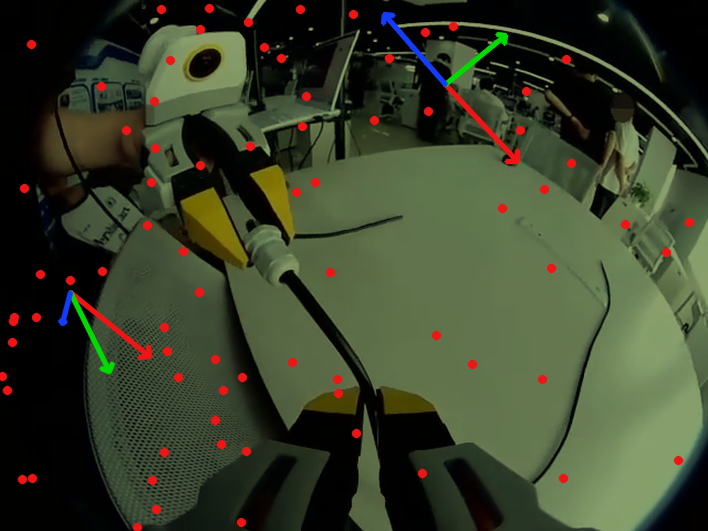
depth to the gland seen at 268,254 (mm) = 102
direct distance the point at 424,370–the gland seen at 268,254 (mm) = 215
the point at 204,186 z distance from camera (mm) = 96
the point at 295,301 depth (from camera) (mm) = 299
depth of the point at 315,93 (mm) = 526
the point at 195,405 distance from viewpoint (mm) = 154
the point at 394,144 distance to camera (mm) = 2955
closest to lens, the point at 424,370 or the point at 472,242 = point at 424,370
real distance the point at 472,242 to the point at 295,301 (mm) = 318
